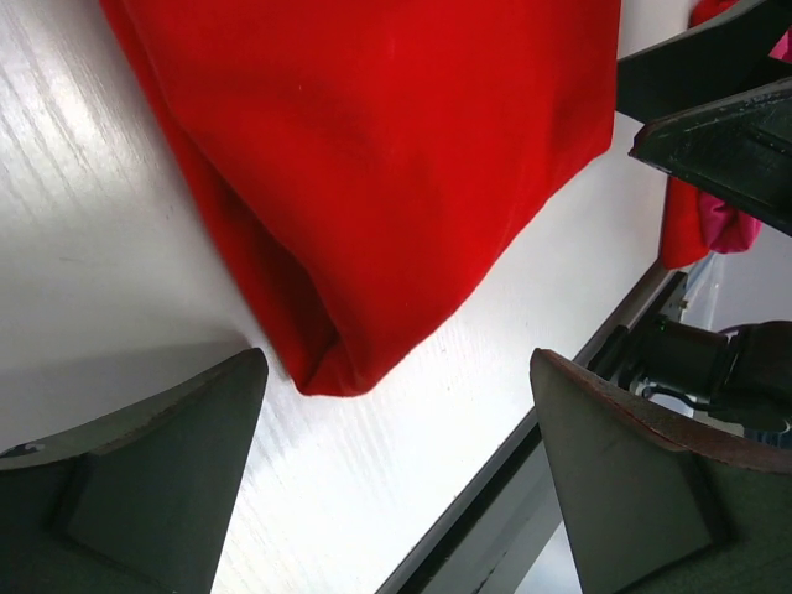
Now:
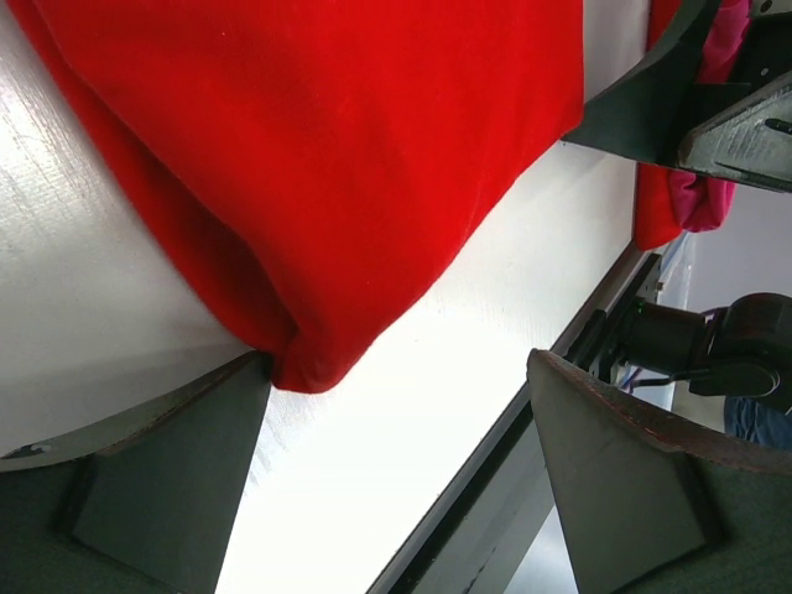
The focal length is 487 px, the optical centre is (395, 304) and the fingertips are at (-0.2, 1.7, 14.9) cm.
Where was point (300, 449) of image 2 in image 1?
[327, 448]
